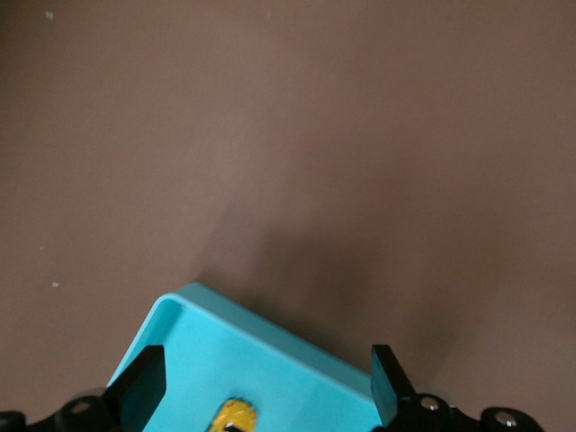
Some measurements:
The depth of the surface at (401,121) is 16.6in.
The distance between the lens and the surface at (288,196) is 16.3in.
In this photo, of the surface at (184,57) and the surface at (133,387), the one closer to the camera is the surface at (133,387).
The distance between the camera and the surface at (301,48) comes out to 16.0in.
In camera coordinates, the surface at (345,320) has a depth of 16.9in.
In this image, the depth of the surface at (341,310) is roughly 16.8in.
